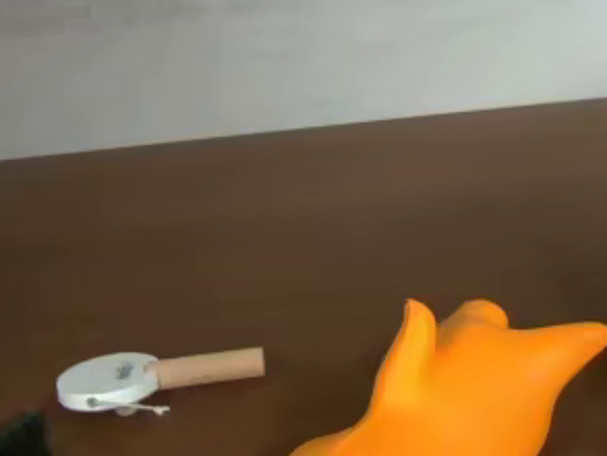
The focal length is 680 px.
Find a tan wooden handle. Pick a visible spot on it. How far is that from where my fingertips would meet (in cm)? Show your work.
Where the fingertips would meet: pixel (381, 443), depth ~ 9.5 cm
Tan wooden handle: pixel (230, 365), depth ~ 34.1 cm
Ahead = object depth - fingertip depth = 34.1 - 9.5 = 24.6 cm
Right of the fingertips ~ -7.9 cm
Down from the fingertips ~ 4.8 cm
Total distance = sqrt(ahead**2 + right**2 + down**2) = sqrt(24.6**2 + (-7.9)**2 + 4.8**2) = 26.3 cm
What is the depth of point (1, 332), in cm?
40.1
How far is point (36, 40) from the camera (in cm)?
57.3
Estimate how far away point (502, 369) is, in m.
0.260
